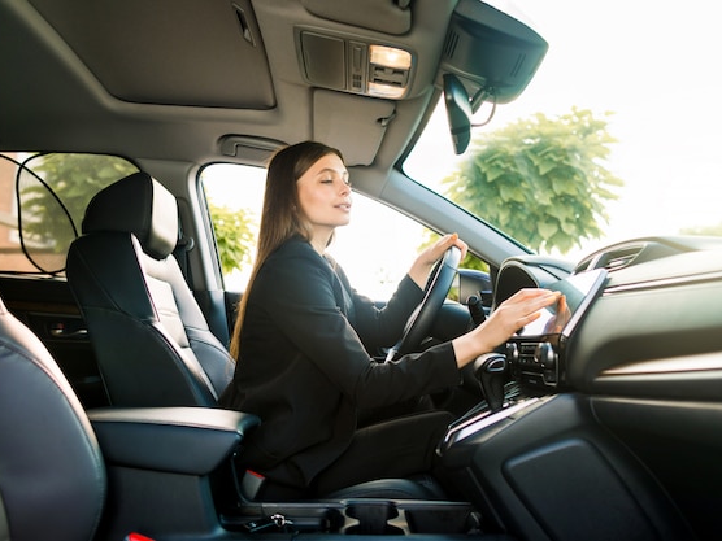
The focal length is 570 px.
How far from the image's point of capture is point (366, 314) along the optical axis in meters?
2.05

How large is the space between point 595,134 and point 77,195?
245cm

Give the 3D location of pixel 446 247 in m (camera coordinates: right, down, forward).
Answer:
(0.28, -0.08, 1.91)

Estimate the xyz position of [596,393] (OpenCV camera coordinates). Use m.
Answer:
(0.40, 0.21, 0.97)

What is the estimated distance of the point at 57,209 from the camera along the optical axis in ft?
9.87

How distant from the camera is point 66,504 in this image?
1071 mm

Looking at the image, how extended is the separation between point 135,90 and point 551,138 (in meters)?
1.65

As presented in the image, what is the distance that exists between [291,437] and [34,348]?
0.56 m

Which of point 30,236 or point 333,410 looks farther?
point 30,236

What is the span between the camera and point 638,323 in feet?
2.86

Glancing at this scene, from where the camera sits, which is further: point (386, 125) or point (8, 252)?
point (8, 252)

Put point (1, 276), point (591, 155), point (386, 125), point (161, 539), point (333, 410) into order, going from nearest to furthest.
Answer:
point (161, 539)
point (333, 410)
point (591, 155)
point (386, 125)
point (1, 276)

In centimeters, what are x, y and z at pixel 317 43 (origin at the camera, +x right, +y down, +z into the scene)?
(-14, -73, 184)

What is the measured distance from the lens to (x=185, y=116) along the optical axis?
2499 mm

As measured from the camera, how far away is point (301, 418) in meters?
1.33

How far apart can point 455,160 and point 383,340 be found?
80 centimetres

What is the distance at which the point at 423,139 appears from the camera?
7.92 ft

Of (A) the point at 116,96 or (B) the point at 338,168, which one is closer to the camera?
(B) the point at 338,168

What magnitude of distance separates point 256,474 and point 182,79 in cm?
161

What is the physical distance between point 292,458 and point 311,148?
887mm

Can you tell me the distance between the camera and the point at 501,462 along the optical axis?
3.49 feet

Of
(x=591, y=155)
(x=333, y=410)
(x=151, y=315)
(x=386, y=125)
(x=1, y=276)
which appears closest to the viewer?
(x=333, y=410)

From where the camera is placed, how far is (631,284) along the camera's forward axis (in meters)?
0.94
